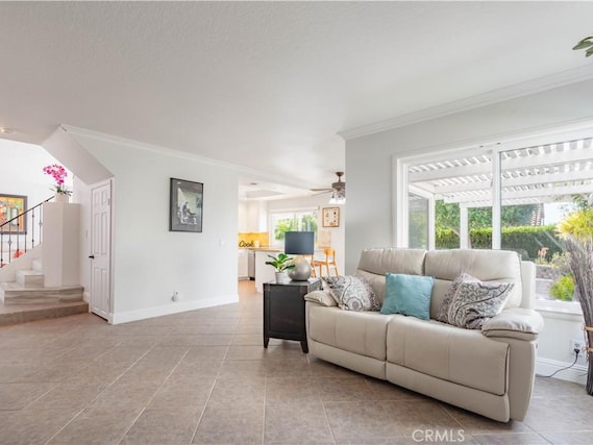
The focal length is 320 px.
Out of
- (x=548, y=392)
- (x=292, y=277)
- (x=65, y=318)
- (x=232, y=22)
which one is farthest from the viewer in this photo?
(x=65, y=318)

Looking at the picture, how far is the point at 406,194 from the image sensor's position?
3734mm

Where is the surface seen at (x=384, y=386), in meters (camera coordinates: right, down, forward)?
(0.68, 1.28, 2.52)

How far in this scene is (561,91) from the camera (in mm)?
2732

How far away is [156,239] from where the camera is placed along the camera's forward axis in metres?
4.59

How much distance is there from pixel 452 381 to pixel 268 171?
4.84 m

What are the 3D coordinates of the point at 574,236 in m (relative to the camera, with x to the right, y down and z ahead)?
(2.30, 0.11, 2.70)

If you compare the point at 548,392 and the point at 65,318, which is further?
the point at 65,318

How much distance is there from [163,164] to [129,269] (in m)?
1.60

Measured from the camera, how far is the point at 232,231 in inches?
225

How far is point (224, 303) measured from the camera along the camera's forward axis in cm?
543

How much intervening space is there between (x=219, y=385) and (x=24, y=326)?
10.7 ft

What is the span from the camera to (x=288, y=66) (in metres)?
2.47

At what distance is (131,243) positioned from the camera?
4.31m

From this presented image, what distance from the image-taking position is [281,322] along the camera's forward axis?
330 centimetres

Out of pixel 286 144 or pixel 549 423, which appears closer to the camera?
pixel 549 423

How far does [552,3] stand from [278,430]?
2.98m

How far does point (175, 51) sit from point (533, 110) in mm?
3023

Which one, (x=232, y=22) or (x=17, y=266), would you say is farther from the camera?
(x=17, y=266)

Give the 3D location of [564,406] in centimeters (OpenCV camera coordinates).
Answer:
(183, 126, 223)

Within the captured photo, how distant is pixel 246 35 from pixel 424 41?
1200 millimetres

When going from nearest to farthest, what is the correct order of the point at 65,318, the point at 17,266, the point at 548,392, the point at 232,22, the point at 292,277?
the point at 232,22 → the point at 548,392 → the point at 292,277 → the point at 65,318 → the point at 17,266

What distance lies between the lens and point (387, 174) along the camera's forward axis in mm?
3771
